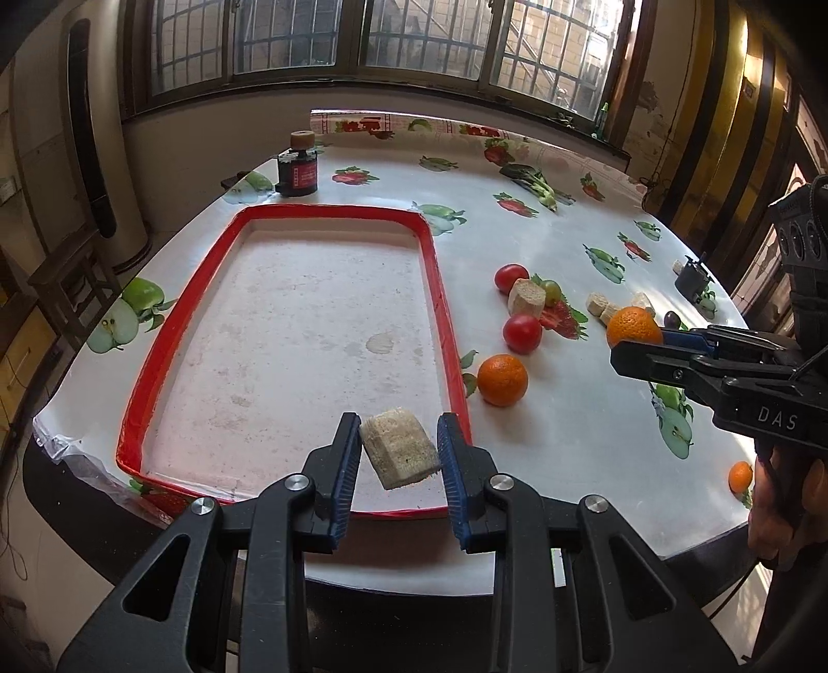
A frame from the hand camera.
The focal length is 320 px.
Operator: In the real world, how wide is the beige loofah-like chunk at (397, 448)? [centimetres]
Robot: 2.3 cm
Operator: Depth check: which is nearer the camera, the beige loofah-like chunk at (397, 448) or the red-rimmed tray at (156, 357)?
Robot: the beige loofah-like chunk
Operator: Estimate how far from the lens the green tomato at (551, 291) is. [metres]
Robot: 0.289 m
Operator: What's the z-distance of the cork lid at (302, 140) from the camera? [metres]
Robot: 0.352 m
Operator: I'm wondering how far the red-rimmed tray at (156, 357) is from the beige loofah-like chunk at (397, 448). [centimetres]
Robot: 18.1 cm
